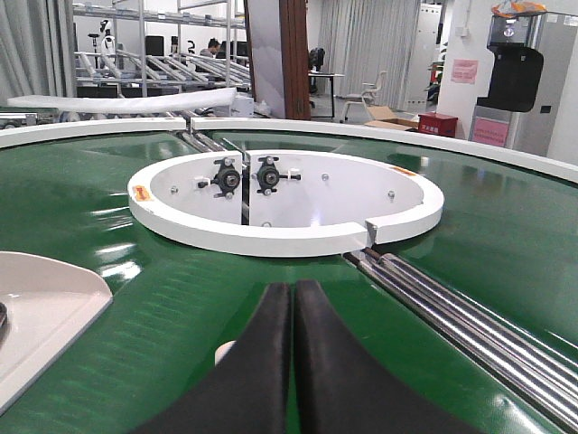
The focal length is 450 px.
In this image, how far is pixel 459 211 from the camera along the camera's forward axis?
3.112ft

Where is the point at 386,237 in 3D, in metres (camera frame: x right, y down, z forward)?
(0.156, 0.059, 0.733)

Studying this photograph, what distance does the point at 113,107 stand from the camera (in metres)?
1.926

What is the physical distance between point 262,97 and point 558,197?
5.251 ft

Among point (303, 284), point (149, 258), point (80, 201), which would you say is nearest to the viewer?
point (303, 284)

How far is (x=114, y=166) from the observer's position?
109.6 cm

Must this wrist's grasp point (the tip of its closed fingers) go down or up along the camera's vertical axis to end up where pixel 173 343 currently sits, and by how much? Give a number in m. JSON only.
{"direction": "down", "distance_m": 0.120}

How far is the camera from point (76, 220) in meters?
0.766

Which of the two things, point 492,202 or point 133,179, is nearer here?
point 133,179

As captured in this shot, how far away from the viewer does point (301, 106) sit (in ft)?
6.983

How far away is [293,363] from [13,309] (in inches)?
19.89

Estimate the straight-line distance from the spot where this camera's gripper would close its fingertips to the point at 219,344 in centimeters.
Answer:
38.4

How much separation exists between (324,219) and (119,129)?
2.460ft

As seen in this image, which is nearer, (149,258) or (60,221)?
(149,258)

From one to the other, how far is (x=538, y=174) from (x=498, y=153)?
0.527 feet

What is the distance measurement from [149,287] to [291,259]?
20.8 cm

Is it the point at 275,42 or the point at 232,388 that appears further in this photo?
the point at 275,42

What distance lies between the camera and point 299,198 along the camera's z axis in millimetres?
1204

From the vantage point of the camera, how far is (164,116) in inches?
76.37

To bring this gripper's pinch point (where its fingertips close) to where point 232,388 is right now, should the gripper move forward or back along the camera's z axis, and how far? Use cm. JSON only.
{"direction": "back", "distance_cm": 5.1}

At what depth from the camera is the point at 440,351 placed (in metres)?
0.490

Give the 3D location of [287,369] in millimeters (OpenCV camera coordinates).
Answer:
(-1, 39, 104)

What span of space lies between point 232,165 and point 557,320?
77.3 cm

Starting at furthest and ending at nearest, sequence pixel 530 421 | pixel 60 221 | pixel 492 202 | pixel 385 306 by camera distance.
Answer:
pixel 492 202 → pixel 60 221 → pixel 385 306 → pixel 530 421

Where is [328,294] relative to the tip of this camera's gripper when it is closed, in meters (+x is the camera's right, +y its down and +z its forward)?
(0.049, 0.093, 0.470)

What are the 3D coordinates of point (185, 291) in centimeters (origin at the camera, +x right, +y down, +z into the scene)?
(-13.5, 11.5, 57.1)

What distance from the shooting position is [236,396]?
0.220ft
